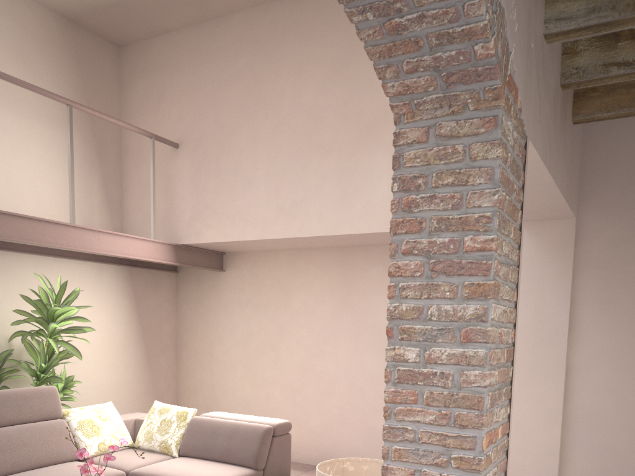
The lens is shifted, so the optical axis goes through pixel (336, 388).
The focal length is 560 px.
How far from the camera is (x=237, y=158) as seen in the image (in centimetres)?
522

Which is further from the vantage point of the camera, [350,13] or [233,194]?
[233,194]

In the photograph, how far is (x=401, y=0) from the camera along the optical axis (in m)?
1.61

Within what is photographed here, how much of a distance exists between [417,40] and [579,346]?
277cm

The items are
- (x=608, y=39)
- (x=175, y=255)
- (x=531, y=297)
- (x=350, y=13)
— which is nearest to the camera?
(x=350, y=13)

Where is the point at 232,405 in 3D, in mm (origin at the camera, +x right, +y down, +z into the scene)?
(-1174, 199, 6363)

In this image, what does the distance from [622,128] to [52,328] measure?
14.5 ft

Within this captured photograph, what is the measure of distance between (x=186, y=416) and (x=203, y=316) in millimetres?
2112

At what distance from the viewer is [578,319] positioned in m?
3.95

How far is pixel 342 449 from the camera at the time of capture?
5.73m

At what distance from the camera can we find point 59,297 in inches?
180

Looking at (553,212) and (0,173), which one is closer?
(553,212)

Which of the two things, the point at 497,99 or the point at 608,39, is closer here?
the point at 497,99

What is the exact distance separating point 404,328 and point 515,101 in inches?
35.5

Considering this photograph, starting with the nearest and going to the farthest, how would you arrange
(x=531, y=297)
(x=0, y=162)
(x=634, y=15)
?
1. (x=634, y=15)
2. (x=531, y=297)
3. (x=0, y=162)

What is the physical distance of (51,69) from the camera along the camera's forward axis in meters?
5.17

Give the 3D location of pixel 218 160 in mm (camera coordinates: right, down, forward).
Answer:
(-1116, -2158, 5319)

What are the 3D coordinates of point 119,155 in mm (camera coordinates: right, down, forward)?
(-2274, -2446, 5902)

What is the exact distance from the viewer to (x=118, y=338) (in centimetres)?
595

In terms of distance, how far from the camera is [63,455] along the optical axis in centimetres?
421

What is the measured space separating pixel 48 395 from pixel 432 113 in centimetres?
358

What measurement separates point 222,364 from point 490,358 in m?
4.77

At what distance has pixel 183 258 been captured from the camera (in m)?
5.72
